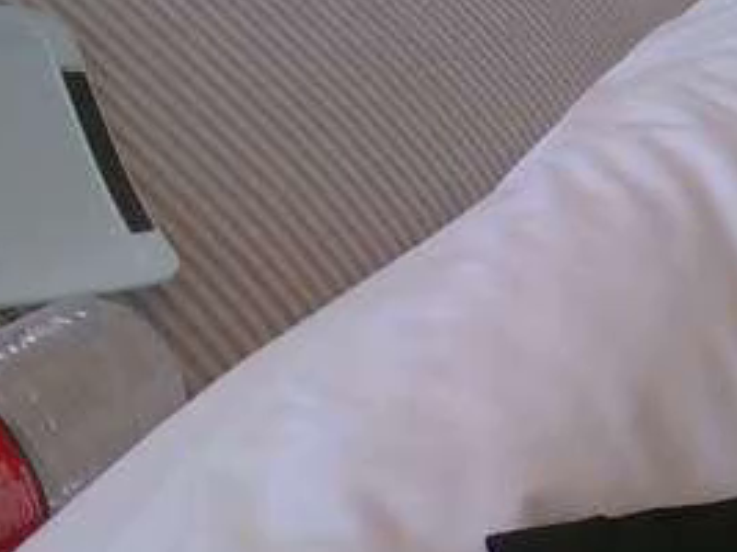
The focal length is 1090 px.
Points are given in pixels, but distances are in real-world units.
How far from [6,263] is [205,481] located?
7.42 inches

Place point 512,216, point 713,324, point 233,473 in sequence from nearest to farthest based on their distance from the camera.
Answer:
point 233,473
point 713,324
point 512,216

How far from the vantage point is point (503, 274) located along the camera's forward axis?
32.7 centimetres

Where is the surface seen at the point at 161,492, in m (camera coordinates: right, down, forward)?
(-0.047, 0.051, 0.260)

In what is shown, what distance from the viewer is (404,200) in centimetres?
55.0

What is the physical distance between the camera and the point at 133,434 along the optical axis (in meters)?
0.351

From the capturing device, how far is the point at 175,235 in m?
0.469

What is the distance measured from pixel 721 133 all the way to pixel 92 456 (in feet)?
0.824

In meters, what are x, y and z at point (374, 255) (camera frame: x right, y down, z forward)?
(0.004, -0.009, 0.519)

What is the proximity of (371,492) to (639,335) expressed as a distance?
96 mm

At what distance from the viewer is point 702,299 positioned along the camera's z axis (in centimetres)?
32.2

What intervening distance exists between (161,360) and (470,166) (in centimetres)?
26.6

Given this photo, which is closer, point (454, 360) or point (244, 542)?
point (244, 542)

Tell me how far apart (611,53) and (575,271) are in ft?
1.475

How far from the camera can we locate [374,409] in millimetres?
271

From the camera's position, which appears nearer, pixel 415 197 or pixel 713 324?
pixel 713 324

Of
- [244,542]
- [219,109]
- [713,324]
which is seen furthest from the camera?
[219,109]

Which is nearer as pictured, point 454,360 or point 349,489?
point 349,489

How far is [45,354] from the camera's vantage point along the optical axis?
35.3cm

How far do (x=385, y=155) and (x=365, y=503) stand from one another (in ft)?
1.109

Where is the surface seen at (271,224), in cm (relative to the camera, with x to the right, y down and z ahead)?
(-4.0, -2.1, 49.6)

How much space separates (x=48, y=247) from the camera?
42.9cm

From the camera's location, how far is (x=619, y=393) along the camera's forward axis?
0.906 feet
